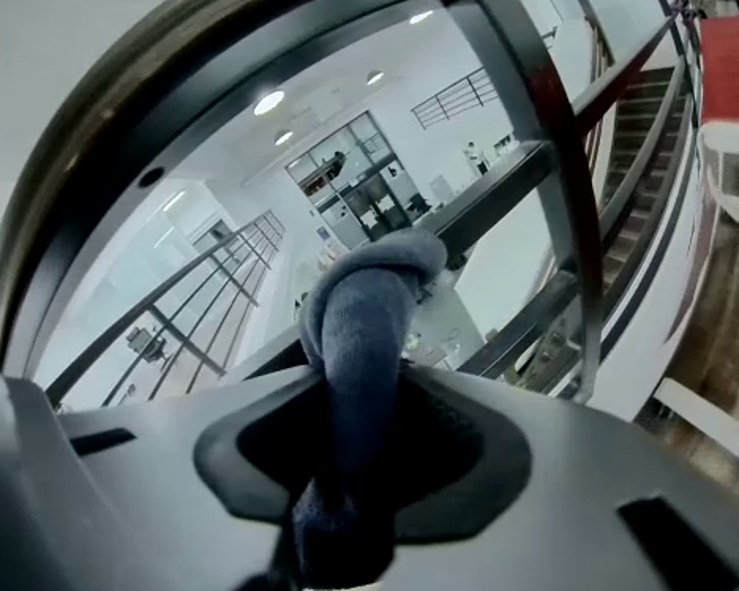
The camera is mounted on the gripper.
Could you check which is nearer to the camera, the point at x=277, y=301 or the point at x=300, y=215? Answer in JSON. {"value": "point at x=277, y=301"}
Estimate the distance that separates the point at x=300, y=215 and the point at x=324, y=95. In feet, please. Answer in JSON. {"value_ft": 13.2}
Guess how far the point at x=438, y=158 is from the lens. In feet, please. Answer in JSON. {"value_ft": 26.0}
